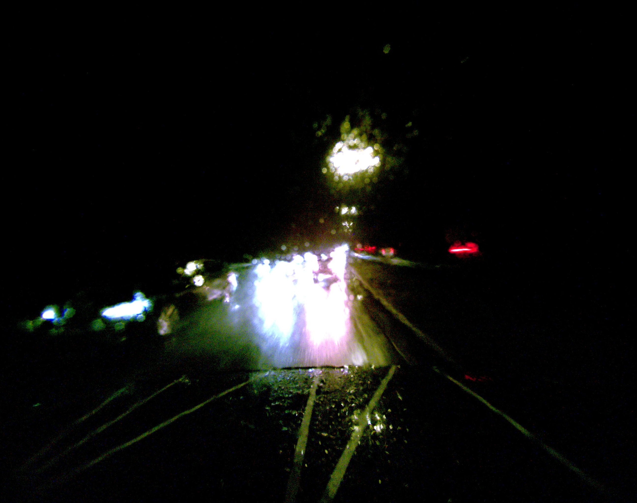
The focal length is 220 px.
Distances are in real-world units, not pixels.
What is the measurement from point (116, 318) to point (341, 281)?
9.22 metres

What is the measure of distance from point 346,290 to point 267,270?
24.5 feet

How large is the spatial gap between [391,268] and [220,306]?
28.6 ft

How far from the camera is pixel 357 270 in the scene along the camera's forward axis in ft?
50.3

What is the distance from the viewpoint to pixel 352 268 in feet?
58.0

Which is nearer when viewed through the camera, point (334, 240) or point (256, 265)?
point (334, 240)

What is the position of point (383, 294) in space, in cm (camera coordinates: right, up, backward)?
(212, -135, -743)

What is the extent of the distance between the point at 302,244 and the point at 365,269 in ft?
191

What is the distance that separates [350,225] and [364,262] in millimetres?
32497

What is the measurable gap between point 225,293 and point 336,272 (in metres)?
7.26

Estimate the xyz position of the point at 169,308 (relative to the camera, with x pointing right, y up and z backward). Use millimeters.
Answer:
(-2898, -1046, -4321)

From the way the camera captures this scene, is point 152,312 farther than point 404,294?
No

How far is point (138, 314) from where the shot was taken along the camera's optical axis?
3.99 meters

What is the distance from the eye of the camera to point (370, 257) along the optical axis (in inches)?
761

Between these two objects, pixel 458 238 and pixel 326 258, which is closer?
pixel 326 258

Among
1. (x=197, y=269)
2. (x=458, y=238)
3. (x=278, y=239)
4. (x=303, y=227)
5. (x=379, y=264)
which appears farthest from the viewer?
(x=303, y=227)

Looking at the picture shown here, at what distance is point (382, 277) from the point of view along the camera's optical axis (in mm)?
10908

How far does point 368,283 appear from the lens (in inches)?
398

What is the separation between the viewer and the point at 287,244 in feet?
203

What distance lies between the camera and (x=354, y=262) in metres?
22.2

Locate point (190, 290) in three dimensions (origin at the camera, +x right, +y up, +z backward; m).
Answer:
(-3.04, -0.86, -5.24)

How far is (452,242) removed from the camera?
2762 cm

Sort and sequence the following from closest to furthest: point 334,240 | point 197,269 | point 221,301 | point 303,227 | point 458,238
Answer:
point 197,269 < point 221,301 < point 334,240 < point 458,238 < point 303,227
